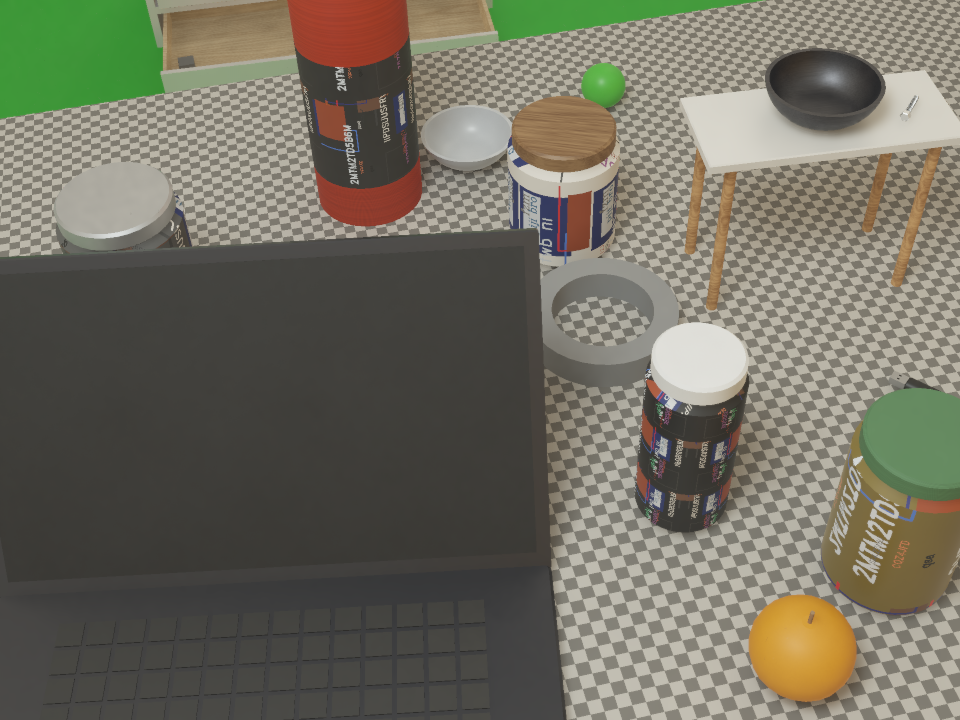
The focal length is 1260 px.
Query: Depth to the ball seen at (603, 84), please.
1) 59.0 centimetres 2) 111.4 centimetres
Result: 2
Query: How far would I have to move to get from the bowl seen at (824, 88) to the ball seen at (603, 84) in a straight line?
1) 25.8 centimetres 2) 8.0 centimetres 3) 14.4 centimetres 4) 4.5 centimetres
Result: 1
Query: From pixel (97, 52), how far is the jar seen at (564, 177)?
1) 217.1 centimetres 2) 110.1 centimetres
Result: 1
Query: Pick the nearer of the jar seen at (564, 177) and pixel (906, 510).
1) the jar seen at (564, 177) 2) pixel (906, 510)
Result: 2
